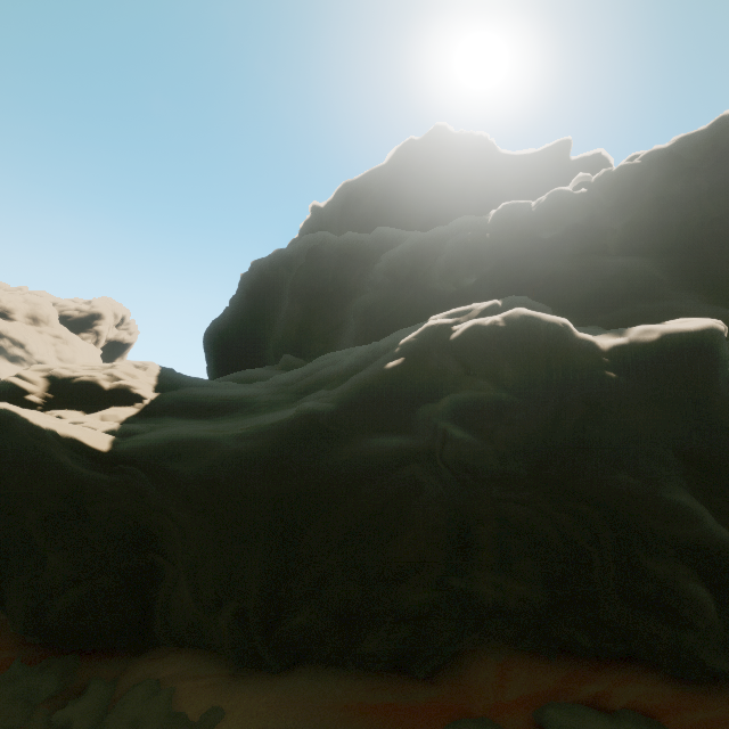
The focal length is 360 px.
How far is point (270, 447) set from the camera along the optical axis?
9.25m

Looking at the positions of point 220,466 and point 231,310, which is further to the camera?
point 231,310

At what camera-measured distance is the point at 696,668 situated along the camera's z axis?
744 cm

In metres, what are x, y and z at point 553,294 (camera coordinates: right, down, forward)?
(8.07, -3.00, 15.61)

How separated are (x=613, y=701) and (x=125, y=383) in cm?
1756

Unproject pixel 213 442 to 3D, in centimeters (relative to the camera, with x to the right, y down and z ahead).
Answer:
(-405, 209, 978)

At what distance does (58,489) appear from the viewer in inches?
432

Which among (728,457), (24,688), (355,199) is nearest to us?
(728,457)

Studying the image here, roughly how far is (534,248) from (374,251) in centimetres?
1544

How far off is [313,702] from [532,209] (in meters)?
21.0

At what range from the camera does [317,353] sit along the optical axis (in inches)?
1083

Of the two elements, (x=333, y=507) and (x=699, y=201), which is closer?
(x=333, y=507)

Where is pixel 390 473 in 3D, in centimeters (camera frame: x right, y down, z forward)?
(64, 273, 916)

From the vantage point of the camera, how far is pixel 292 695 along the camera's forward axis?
26.6 ft

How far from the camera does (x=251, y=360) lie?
3209 centimetres

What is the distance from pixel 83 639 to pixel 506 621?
41.7 ft

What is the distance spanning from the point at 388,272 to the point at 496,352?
1659 cm

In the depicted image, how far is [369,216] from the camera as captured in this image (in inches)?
1829

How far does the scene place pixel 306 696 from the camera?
802 cm

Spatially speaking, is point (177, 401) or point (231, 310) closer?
point (177, 401)

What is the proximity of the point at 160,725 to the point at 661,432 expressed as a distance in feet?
41.8

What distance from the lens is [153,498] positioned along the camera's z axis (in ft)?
34.0

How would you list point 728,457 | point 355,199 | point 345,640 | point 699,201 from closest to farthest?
point 728,457
point 345,640
point 699,201
point 355,199
